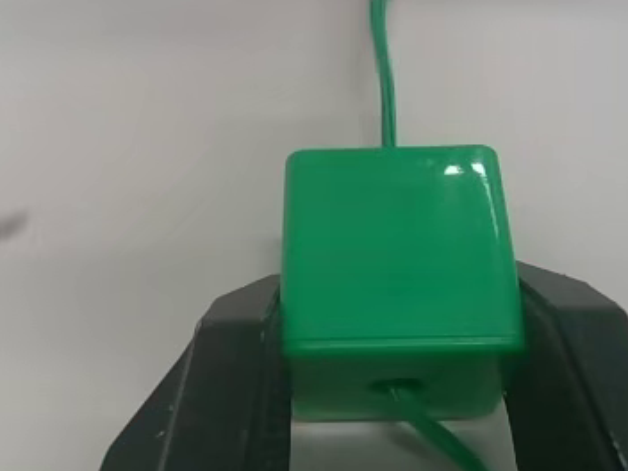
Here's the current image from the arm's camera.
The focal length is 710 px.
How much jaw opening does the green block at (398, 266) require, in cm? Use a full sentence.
In reality, the green block at (398, 266) is 2.7 centimeters wide.
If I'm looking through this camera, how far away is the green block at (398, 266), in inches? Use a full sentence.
From where the picture was taken, the green block at (398, 266) is about 3.3 inches away.
